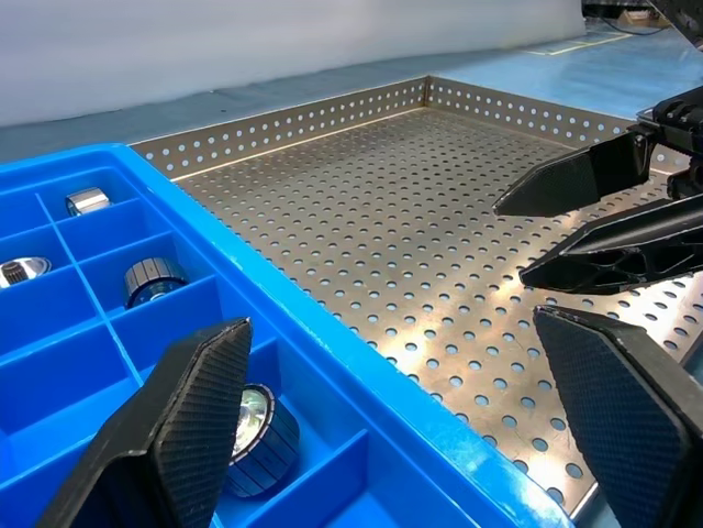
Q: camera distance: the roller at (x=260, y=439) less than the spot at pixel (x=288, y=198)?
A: Yes
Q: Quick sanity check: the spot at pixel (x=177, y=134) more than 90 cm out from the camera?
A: No
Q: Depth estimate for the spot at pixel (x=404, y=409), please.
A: The camera is 12.7 cm from the spot at pixel (x=404, y=409).
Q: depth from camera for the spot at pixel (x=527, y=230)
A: Around 32.0 cm.
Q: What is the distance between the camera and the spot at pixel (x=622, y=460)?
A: 7.3 cm or so.
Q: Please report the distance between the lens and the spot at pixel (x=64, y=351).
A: Roughly 17.9 cm.
